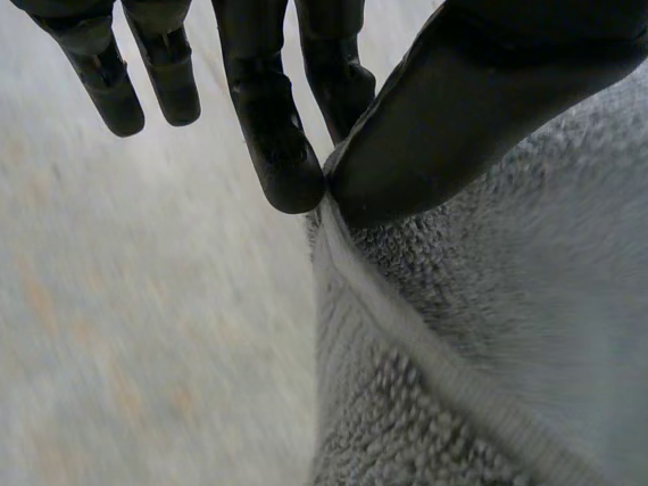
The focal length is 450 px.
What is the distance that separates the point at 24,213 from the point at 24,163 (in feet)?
0.238

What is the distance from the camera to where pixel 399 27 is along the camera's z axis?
32.98 inches

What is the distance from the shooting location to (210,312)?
0.563m

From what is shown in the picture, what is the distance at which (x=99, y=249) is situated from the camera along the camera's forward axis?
1.821ft

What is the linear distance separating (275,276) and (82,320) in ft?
0.792

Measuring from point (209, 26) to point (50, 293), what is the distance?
1.562 ft

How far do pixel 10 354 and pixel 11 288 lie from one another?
0.256ft

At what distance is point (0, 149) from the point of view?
1.870ft

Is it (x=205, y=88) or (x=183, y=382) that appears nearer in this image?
(x=183, y=382)

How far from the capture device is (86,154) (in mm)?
597

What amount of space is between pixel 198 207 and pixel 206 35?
11.91 inches

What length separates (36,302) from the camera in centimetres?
51.6

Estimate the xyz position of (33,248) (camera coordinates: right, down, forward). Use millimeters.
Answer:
(-357, 7, 536)

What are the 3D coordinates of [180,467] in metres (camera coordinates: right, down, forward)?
(-0.162, 0.253, 0.493)

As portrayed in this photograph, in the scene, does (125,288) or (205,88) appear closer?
(125,288)

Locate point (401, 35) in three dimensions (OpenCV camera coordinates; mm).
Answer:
(144, -384, 833)

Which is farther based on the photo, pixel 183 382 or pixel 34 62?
pixel 34 62

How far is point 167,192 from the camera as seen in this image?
1.987ft

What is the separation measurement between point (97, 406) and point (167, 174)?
30.8cm

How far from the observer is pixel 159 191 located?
0.603 m

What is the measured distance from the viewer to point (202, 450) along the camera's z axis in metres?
0.505
